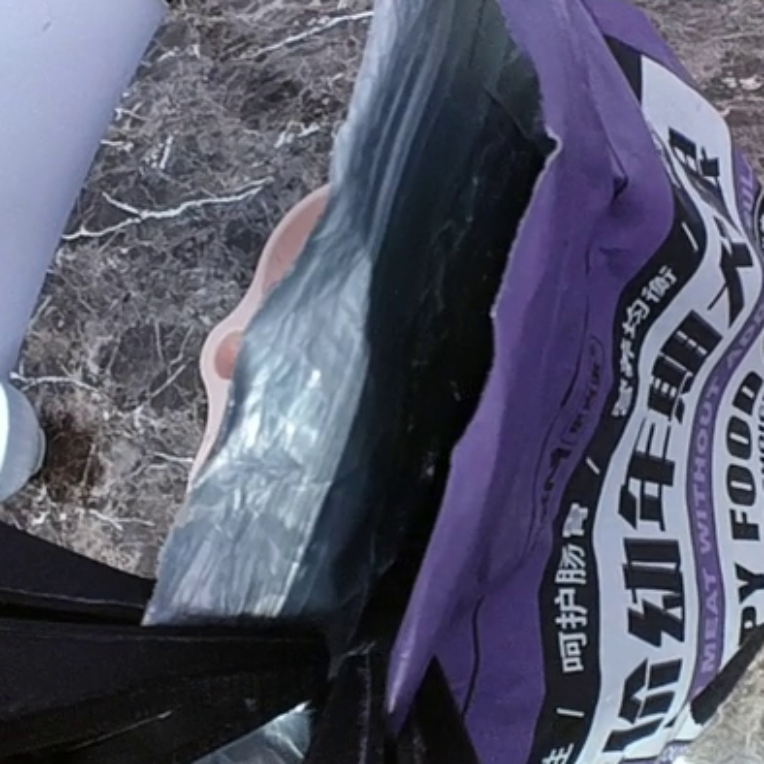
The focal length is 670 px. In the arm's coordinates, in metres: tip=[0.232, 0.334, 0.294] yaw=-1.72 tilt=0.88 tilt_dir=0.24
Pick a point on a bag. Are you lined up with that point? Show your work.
Bag: pixel (658, 363)
Going straight down, the gripper lands at: (608, 597)
Error right in the image ≈ 0.042 m
Error up in the image ≈ 0.061 m
Image right, in the arm's axes = (cos(yaw), sin(yaw)) = (cos(-1.72), sin(-1.72)) = (-0.149, -0.989)
Image up, in the arm's axes = (-sin(yaw), cos(yaw)) = (0.989, -0.149)
Move = error right * image right + error up * image up = 0.042 * (-0.149, -0.989) + 0.061 * (0.989, -0.149) = (0.054, -0.051) m
Goal = tip + move = (0.232, 0.334) + (0.054, -0.051) = (0.286, 0.283) m
Length of the move = sqrt(0.054^2 + (-0.051)^2) = 0.074 m
Lined up (within 0.02 m)? 0.074 >= 0.02, so no
